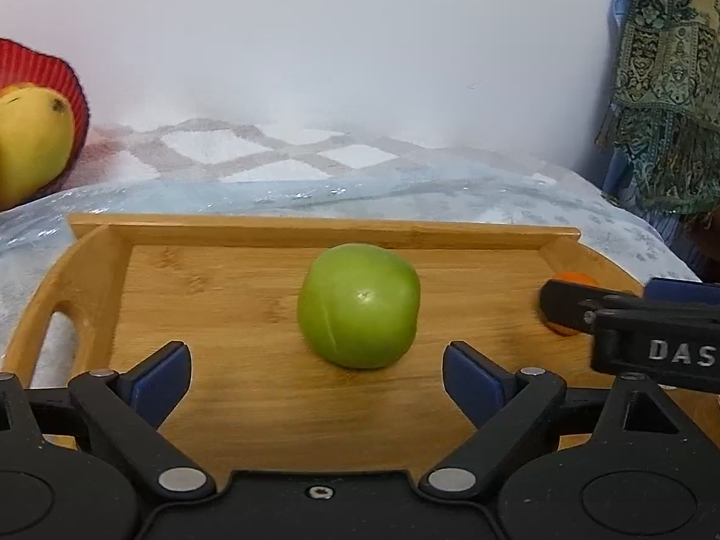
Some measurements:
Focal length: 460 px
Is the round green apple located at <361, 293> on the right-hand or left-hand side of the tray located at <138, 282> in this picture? right
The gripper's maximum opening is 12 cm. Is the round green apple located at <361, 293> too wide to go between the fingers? no
